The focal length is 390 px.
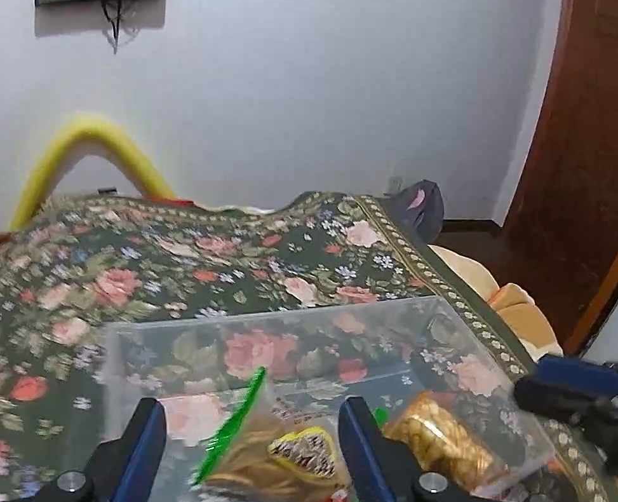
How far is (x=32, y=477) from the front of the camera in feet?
0.56

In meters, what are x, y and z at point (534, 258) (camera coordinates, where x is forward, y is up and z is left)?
(1.966, 0.003, -1.293)

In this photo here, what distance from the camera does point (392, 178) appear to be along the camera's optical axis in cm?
177.7

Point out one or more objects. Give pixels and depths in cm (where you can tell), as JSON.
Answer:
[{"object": "green-edged pastry packet", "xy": [286, 455], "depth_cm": 18.9}, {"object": "golden puffed-snack bar", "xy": [444, 446], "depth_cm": 21.7}, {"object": "yellow foam arch", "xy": [88, 129], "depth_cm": 109.6}, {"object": "clear plastic box", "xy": [381, 319]}]

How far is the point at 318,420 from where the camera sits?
215 millimetres

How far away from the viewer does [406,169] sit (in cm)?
178.4

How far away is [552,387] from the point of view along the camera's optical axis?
0.491 ft

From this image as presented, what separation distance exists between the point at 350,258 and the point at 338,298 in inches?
4.20

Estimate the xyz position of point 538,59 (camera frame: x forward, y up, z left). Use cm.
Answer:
(171.9, 110.5, -130.8)

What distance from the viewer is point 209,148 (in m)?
1.35

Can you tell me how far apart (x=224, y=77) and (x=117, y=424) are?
50.70 inches

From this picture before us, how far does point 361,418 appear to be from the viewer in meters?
0.10

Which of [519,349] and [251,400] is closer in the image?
[251,400]

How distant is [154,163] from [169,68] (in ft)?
1.13

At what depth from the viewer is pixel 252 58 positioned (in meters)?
1.23

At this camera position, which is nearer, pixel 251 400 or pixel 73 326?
pixel 251 400

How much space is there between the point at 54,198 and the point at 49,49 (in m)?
0.53

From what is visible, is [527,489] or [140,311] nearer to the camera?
[527,489]
